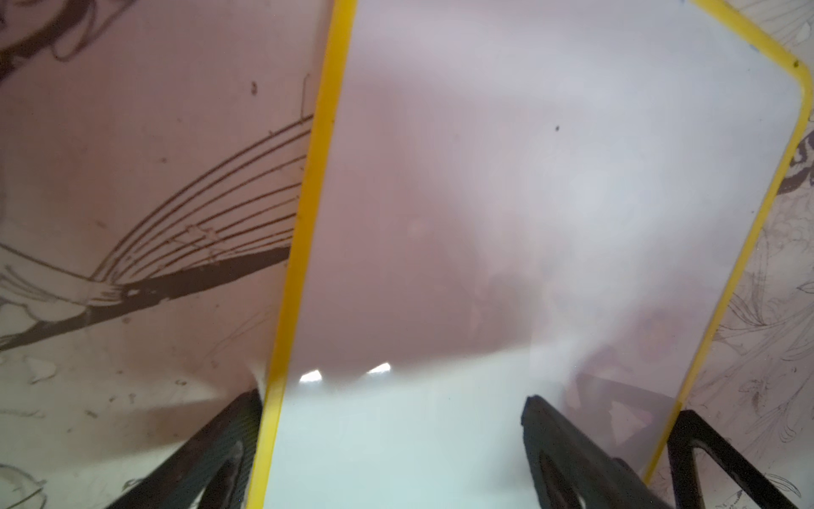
how far left or right do the fingers have to go to be in line with the whiteboard seen at (555,154)
A. right: 56 millimeters B. left: 56 millimeters
A
The whiteboard seen at (555,154) relative to the end effector axis, up/down, as seen from the wrist camera?
A. down: 71 millimeters B. up: 71 millimeters
B
What's the approach distance from the fingertips to the whiteboard seen at (555,154)?
A. 163 millimeters B. 19 millimeters C. 40 millimeters D. 80 millimeters
C
